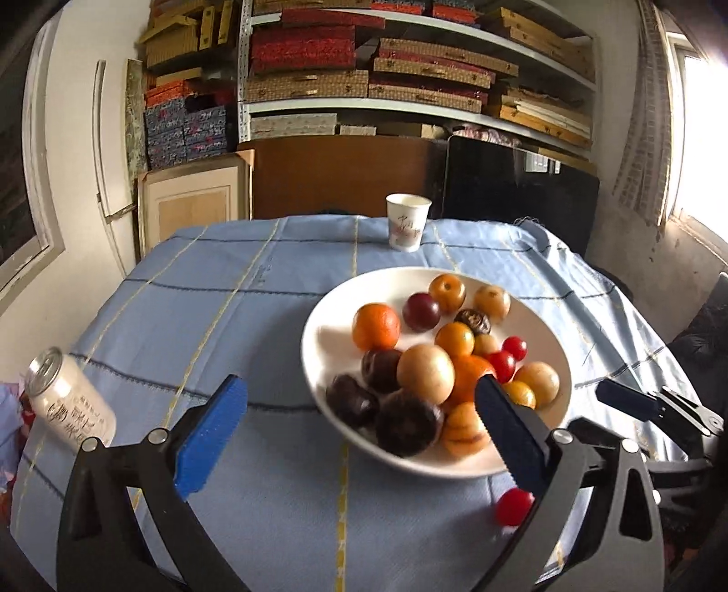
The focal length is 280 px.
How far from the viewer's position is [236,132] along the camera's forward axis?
106.2 cm

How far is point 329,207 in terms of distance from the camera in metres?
1.207

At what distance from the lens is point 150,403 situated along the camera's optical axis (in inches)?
7.62

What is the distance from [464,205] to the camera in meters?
1.146

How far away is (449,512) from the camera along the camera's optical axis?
144 millimetres

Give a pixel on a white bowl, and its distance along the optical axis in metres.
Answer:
(319, 328), 0.252 metres

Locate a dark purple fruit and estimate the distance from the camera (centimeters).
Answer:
(407,424), 15.1 centimeters

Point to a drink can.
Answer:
(68, 401)

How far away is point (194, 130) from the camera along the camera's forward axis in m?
1.020

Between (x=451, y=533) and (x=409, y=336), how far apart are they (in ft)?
0.626

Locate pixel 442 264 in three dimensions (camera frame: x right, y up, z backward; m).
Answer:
(0.129, 0.056, -0.427)

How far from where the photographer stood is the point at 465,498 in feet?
0.495

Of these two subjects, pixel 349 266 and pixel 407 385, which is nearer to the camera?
pixel 407 385

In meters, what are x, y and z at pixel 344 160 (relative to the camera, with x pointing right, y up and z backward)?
(-0.067, 0.607, -1.113)

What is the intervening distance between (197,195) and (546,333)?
4.412 ft

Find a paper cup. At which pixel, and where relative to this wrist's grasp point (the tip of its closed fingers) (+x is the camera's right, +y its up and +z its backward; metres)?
(407, 223), offset (0.075, 0.155, -0.296)

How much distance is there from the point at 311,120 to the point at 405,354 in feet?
4.053

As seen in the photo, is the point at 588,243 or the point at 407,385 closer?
the point at 407,385

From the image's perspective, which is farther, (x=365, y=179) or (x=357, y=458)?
(x=365, y=179)

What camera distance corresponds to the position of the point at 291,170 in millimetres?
1120

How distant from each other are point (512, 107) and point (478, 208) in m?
0.554
